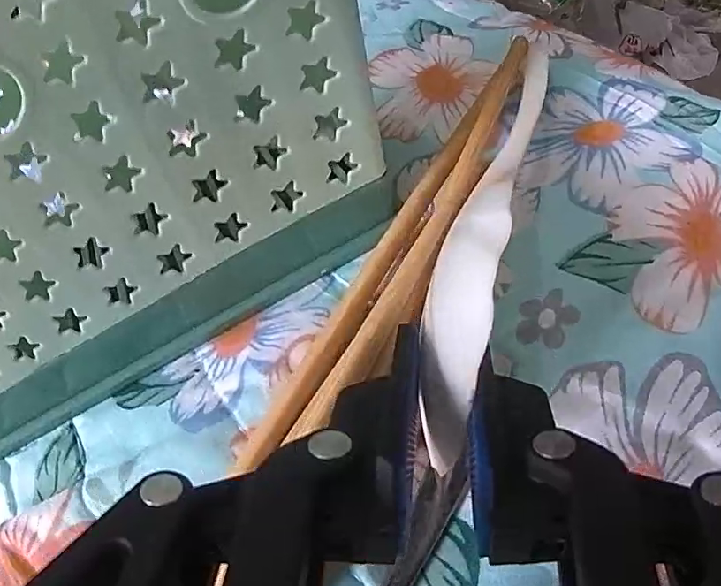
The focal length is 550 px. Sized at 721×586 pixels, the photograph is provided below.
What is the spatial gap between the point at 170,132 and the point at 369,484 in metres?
0.089

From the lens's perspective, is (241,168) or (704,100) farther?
(704,100)

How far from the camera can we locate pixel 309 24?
0.117m

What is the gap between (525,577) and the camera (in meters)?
0.107

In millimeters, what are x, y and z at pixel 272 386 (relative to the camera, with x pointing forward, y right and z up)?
(144, -24, -25)

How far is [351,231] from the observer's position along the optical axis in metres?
0.172

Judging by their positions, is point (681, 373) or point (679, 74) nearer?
point (681, 373)

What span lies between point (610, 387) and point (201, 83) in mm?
125

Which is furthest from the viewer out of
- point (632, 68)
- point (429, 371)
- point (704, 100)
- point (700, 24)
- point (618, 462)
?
point (700, 24)

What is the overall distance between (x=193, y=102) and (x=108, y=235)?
41mm

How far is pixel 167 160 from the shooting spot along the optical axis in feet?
0.406

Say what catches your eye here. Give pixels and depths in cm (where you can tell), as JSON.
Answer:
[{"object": "white rice paddle", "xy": [472, 257]}, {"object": "metal utensil", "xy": [413, 540]}, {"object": "green utensil basket", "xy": [68, 142], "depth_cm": 10.6}]

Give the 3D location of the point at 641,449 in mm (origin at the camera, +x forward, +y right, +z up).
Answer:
(117, 67, -41)

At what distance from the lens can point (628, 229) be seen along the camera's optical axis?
0.153 metres

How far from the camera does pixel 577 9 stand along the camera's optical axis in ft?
2.303

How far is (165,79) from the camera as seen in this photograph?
0.108 metres

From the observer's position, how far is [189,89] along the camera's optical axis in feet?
0.372

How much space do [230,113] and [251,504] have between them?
3.56 inches
